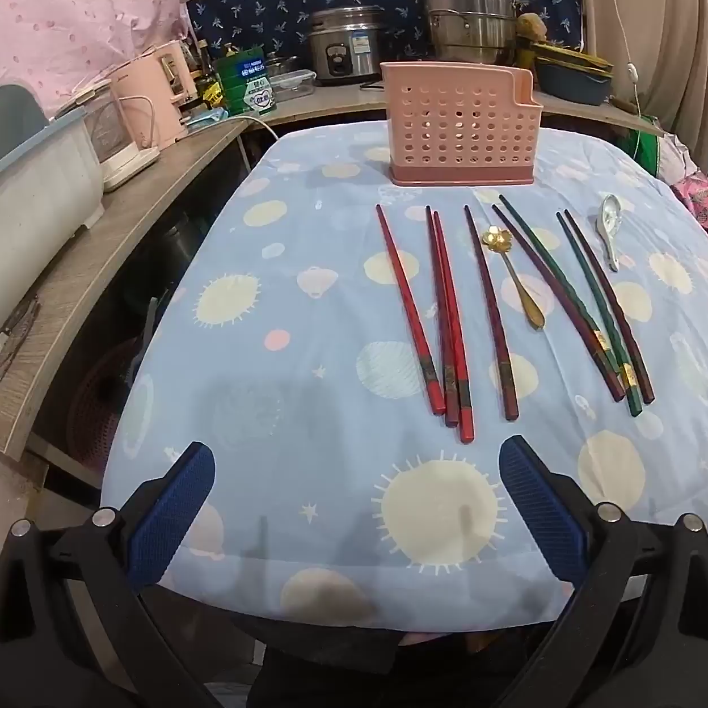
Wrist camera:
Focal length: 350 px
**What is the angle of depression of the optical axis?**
53 deg

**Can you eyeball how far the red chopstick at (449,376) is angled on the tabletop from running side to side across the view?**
85 deg

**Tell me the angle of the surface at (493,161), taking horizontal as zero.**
87 deg

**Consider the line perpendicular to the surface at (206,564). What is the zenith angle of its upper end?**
0 deg

